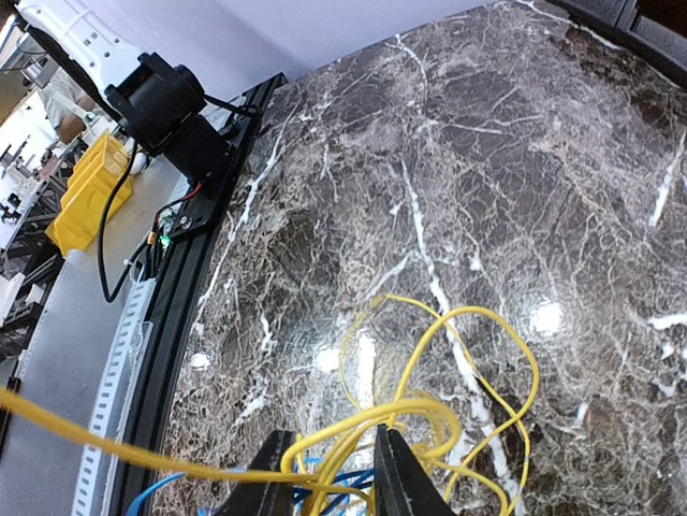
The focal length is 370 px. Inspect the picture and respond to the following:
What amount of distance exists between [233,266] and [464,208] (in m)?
0.184

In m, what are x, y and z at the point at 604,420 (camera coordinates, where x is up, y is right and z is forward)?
(-0.066, 0.111, 0.112)

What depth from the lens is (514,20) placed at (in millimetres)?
304

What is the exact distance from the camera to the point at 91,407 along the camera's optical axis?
28.8 cm

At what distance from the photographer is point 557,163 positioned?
7.54 inches

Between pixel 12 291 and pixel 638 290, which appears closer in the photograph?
pixel 638 290

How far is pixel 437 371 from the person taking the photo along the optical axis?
16.6cm

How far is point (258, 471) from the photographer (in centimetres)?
6.9

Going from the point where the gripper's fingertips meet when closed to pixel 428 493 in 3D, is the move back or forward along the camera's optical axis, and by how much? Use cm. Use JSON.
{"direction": "back", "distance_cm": 3.3}

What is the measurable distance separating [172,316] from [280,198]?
141 millimetres

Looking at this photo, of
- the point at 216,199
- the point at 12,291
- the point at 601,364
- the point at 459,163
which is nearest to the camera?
the point at 601,364

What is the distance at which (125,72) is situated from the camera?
0.937ft

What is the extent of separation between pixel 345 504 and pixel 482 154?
0.222 meters

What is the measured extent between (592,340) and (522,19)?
34.5cm

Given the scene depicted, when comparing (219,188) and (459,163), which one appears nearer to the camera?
(459,163)

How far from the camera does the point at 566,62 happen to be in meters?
0.233

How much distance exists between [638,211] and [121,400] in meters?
0.398

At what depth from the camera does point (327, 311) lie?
8.64 inches

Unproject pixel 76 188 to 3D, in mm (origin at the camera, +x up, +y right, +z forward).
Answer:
(135, -494, 582)

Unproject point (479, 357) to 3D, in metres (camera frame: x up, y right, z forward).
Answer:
(-0.046, 0.068, 0.159)

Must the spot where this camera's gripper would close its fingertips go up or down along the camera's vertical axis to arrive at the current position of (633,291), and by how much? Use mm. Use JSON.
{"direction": "up", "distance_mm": 37}

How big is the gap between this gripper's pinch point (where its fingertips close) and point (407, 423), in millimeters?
77

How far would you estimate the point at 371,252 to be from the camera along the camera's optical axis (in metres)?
0.228

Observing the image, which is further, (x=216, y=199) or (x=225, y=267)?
(x=216, y=199)

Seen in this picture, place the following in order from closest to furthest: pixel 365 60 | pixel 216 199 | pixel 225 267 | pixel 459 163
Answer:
pixel 459 163
pixel 225 267
pixel 216 199
pixel 365 60

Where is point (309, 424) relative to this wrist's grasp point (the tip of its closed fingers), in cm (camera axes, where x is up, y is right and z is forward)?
(-3.6, -1.3, 8.9)

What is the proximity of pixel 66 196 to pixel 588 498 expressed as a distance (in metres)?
0.813
